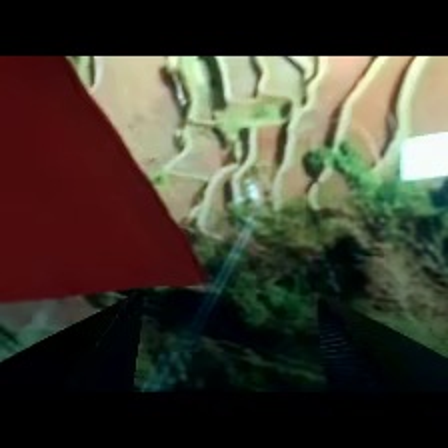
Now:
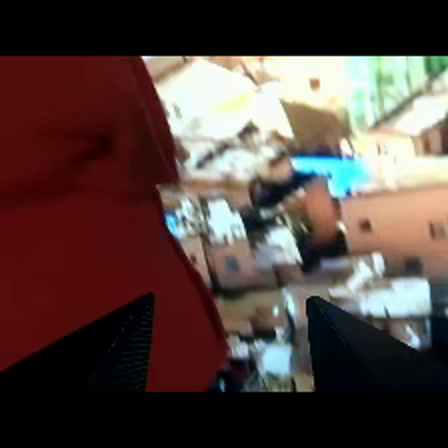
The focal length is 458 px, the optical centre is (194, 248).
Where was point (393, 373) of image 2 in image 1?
on the gripper
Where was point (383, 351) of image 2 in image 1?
on the gripper
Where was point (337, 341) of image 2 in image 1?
on the gripper
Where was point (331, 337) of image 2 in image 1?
on the gripper
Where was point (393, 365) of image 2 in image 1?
on the gripper
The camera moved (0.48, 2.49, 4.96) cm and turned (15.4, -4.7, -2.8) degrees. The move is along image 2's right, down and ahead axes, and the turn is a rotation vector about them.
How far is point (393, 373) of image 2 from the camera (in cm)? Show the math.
Match in image 1: it moves with the camera, so can't triangulate
Depth ≈ 11.5 cm
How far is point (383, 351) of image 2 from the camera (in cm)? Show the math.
Match in image 1: it moves with the camera, so can't triangulate
Depth ≈ 12.4 cm
